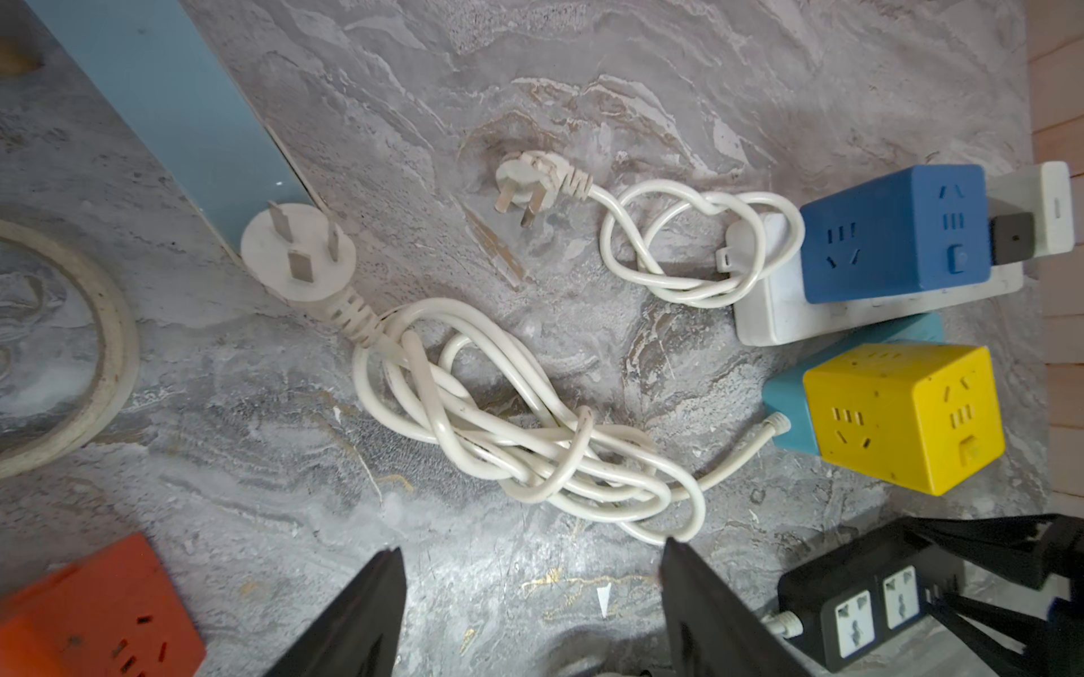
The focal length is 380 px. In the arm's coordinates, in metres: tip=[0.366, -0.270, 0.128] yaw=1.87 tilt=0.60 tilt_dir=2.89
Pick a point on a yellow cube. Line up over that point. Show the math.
Yellow cube: at (905, 412)
Going straight down, the gripper lands at: (472, 473)
Offset right in the picture ≈ 0.210 m
Offset up in the picture ≈ 0.022 m
Picture right, in the arm's axes = (cos(yaw), sin(yaw)) = (cos(1.87), sin(1.87)) = (-0.295, 0.956)
Picture up, in the arm's axes = (-sin(yaw), cos(yaw)) = (-0.956, -0.295)
Move = offset right × picture right + offset up × picture up = 0.210 × (-0.295, 0.956) + 0.022 × (-0.956, -0.295) = (-0.083, 0.194) m
New position = tip + move = (0.366, -0.270) + (-0.083, 0.194) = (0.283, -0.076) m
Length of the move = √((-0.083)² + 0.194²) = 0.211 m
Lined up before moving (within 0.02 m)? 0.211 ≥ 0.02, so no
